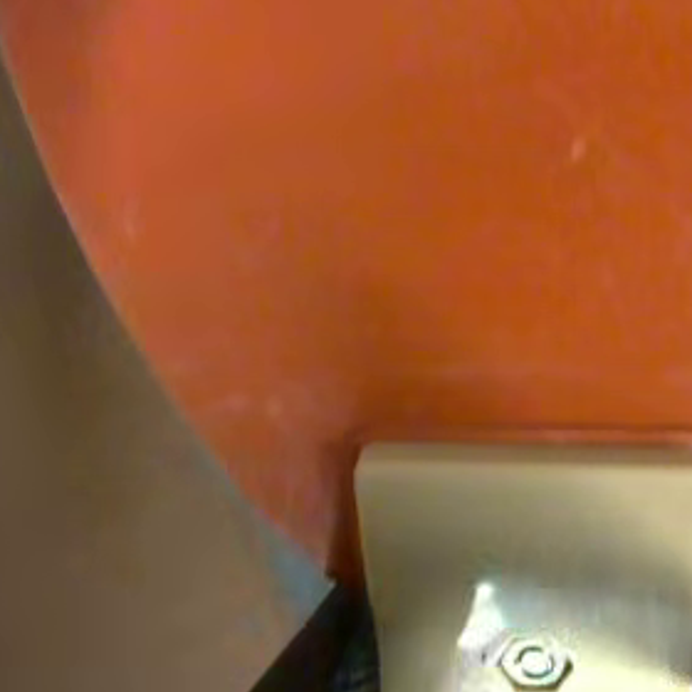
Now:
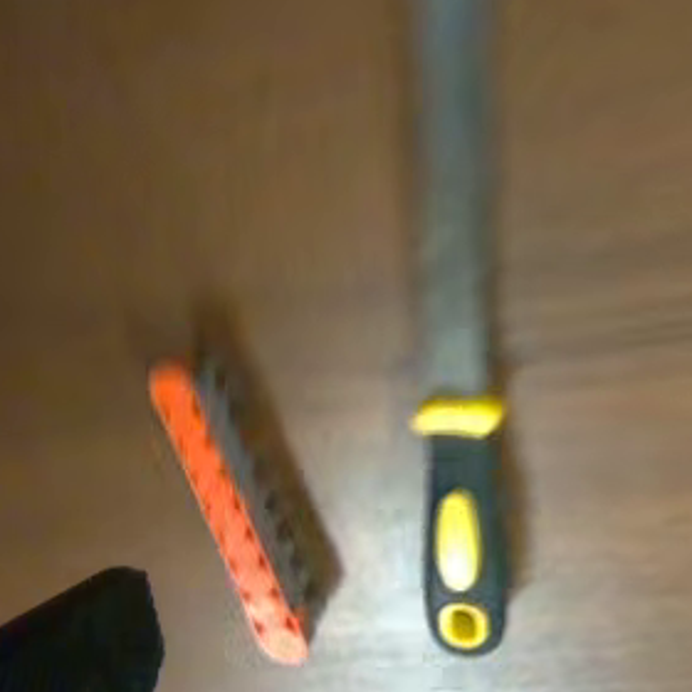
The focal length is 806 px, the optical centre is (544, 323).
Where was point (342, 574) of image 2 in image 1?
out of view
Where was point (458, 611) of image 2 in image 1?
out of view
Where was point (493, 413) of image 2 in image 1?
out of view
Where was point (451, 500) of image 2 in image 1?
out of view
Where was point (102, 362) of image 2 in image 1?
out of view
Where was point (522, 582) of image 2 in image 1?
out of view
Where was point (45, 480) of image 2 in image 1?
out of view
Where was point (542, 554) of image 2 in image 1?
out of view
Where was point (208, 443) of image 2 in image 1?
out of view
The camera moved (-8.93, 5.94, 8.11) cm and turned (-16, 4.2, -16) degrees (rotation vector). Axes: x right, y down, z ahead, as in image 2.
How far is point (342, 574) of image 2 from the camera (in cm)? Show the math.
In image 1: out of view, so can't triangulate
Depth by eye ≈ 30.1 cm
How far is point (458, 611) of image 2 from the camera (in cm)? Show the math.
In image 1: out of view, so can't triangulate
Depth by eye ≈ 27.6 cm
